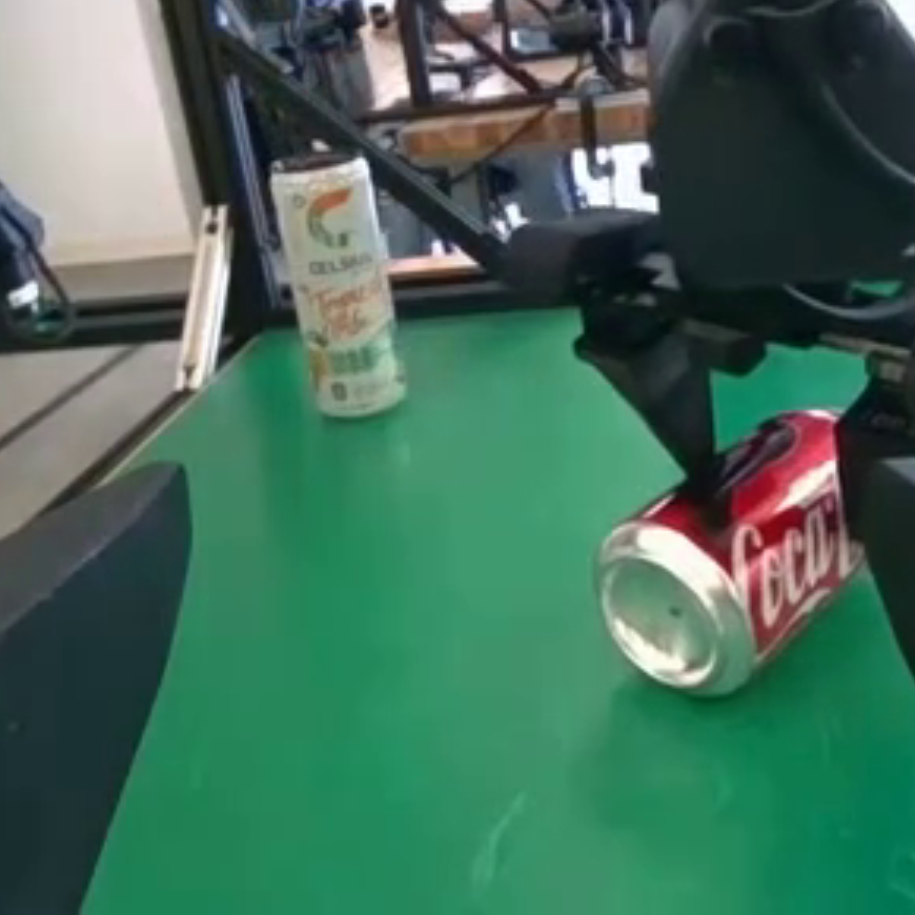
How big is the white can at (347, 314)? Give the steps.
Real size ≈ 15.8 cm
Opposite edges: (316, 157), (367, 414)
Size in pixels = √((367 − 316)² + (414 − 157)²) = 262 px
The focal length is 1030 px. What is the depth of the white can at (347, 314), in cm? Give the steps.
Depth = focal length × real size / size in pixels = 1030 × 15.8 / 262 = 62.1 cm
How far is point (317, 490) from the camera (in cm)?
55.8
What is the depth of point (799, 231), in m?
0.22
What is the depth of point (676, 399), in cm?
35.8
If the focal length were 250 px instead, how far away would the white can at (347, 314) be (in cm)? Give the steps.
Depth = focal length × real size / size in pixels = 250 × 15.8 / 262 = 15.1 cm
